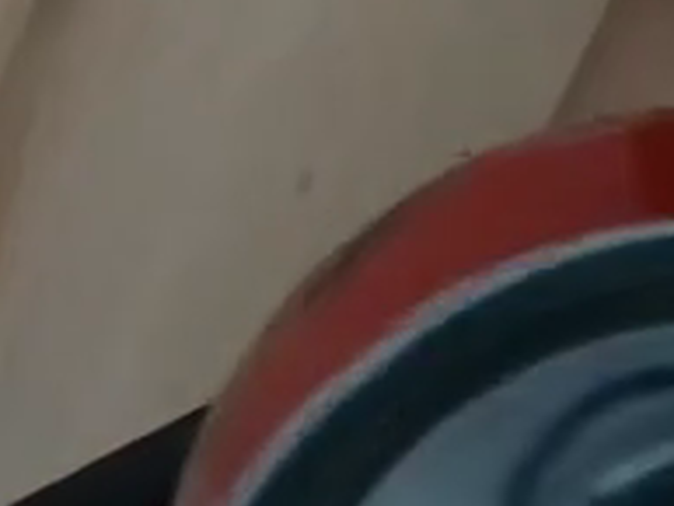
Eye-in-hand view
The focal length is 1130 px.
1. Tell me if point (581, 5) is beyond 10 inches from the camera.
no
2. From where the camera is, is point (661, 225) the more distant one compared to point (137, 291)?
no
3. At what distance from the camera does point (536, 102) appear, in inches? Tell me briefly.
6.8 inches or so.
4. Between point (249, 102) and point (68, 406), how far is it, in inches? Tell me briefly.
Roughly 2.2 inches.
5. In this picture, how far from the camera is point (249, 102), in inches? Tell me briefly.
Depth: 7.2 inches.
